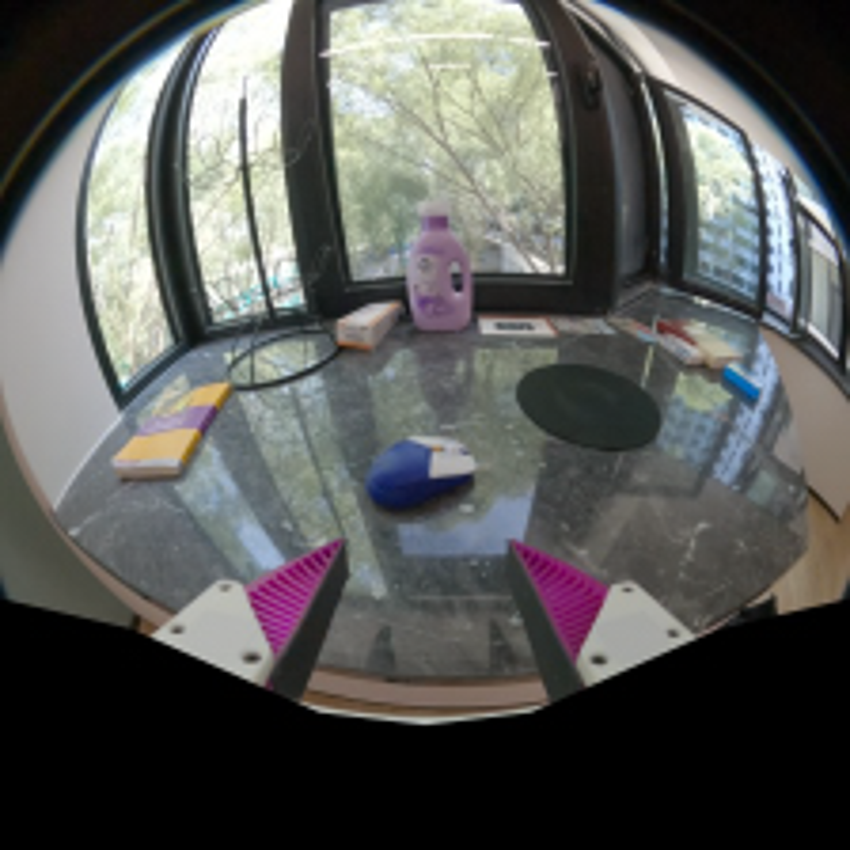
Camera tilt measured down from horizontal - 36°
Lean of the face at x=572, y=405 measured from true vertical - 89°
